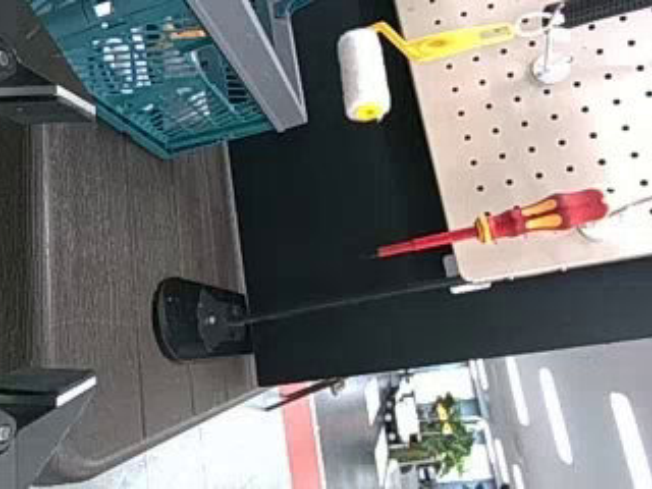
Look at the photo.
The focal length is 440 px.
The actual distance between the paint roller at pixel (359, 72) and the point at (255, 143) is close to 25 centimetres.
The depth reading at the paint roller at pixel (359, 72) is 42 centimetres.
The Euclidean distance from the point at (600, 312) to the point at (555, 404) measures 83 centimetres.
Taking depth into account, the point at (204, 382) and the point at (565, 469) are 111 centimetres apart.
